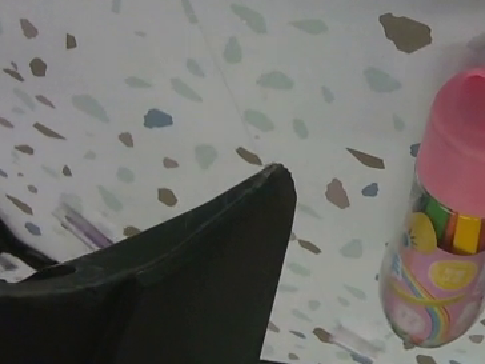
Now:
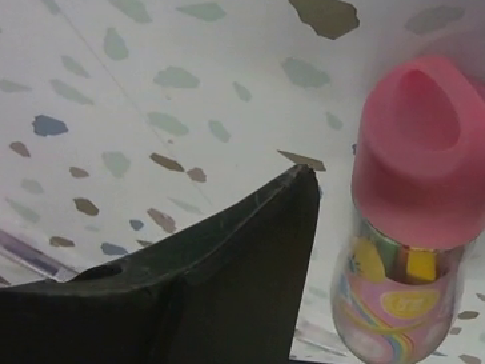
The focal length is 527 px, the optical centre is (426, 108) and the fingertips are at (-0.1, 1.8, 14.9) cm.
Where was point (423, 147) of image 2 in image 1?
[481, 130]
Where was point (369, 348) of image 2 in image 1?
[411, 323]
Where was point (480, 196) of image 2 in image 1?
out of view
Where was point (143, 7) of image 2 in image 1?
[263, 20]
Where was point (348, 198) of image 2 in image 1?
[406, 186]
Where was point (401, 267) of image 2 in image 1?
[450, 237]
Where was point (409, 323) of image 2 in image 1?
[450, 295]
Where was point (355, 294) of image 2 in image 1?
[406, 268]
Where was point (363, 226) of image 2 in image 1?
[421, 201]
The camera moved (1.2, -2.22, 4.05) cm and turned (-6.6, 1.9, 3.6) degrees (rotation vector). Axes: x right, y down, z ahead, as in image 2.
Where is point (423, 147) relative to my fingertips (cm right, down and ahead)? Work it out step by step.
Match in image 1: (481, 130)
Lens distortion: small
With the camera's turn undone = (481, 130) rotated by (6.6, -1.9, -3.6) degrees = (463, 66)
Parallax in y = 66 - 147 = -81 px
Pixels from centre = 66 - 108 = -42 px
Depth = (focal length · move down - pixels from centre · move ahead) / parallax = (527 · (-2.22) - (-42) · 4.05) / (-81) = (-1169.94 - (-170.1)) / (-81) = -999.84 / (-81) = 12.3 cm
Right of the camera = (x - centre x) · depth / focal length = (423 - 426) · 12.3 / 527 = -0.1 cm
Down from the camera = (y - centre y) · depth / focal length = (147 - 108) · 12.3 / 527 = 0.9 cm
From the fingertips = (right, down, depth) - fingertips = (-0.1, 0.9, 12.3) - (-0.1, 1.8, 14.9) = (0.0, -0.9, -2.6) cm
Between the fingers? no
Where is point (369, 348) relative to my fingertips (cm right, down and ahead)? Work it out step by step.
Match in image 1: (411, 323)
Lens distortion: small
With the camera's turn undone = (411, 323) rotated by (6.6, -1.9, -3.6) degrees = (406, 256)
Parallax in y = 256 - 348 = -92 px
Pixels from centre = 256 - 108 = 148 px
Depth = (focal length · move down - pixels from centre · move ahead) / parallax = (527 · (-2.22) - 148 · 4.05) / (-92) = (-1169.94 - 599.4) / (-92) = -1769.34 / (-92) = 19.2 cm
Right of the camera = (x - centre x) · depth / focal length = (369 - 426) · 19.2 / 527 = -2.1 cm
Down from the camera = (y - centre y) · depth / focal length = (348 - 108) · 19.2 / 527 = 8.7 cm
From the fingertips = (right, down, depth) - fingertips = (-2.1, 8.7, 19.2) - (-0.1, 1.8, 14.9) = (-2.0, 6.9, 4.3) cm
Between the fingers? no
